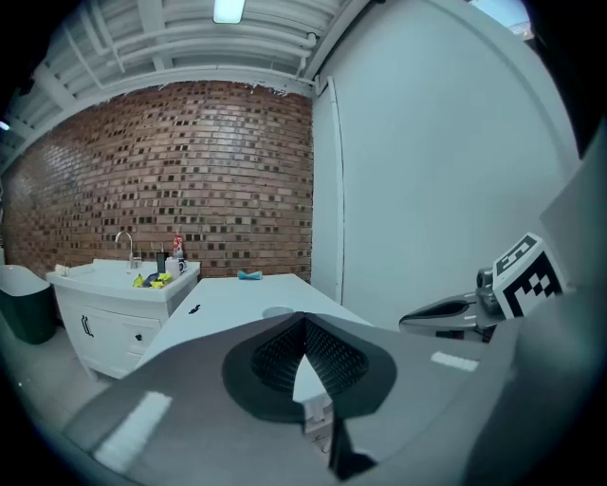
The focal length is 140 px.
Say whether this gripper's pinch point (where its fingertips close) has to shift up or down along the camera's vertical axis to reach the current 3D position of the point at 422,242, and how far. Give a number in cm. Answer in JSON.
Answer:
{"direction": "up", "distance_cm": 5.2}

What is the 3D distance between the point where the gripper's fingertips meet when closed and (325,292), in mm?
903

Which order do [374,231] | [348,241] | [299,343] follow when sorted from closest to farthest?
[299,343] < [374,231] < [348,241]

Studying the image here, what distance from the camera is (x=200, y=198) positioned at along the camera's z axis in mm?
846

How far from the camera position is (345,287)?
0.763 metres

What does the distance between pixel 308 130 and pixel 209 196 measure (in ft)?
3.377

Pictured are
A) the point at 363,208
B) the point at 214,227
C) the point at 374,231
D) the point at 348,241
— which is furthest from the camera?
the point at 214,227

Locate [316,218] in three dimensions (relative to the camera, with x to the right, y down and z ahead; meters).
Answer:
(0.102, -0.181, 1.097)

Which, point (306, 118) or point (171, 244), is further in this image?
point (306, 118)

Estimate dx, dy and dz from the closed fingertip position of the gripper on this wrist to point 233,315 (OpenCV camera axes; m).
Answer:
(-0.234, 0.187, 0.300)

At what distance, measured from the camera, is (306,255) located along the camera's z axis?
115.1cm

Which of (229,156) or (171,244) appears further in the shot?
(229,156)

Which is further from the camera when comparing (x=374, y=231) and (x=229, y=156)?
(x=229, y=156)

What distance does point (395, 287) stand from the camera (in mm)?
492

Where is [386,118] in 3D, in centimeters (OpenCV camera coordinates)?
(38.1, -56.8, 47.7)

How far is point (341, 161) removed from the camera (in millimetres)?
775

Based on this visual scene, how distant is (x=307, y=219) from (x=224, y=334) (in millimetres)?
1103

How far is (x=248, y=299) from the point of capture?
0.541 m

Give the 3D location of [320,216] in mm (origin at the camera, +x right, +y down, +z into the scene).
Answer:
(125, -185, 1036)

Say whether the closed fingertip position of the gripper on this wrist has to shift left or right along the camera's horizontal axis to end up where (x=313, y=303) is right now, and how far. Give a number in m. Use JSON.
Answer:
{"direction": "right", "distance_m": 0.033}

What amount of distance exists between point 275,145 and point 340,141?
54.1cm

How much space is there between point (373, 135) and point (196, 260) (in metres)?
1.289

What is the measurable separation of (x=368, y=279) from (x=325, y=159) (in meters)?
0.855

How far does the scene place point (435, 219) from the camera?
1.184 feet

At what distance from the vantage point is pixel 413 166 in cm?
41.5

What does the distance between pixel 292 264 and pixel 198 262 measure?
68.7 centimetres

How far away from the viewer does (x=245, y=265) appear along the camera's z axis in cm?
97.8
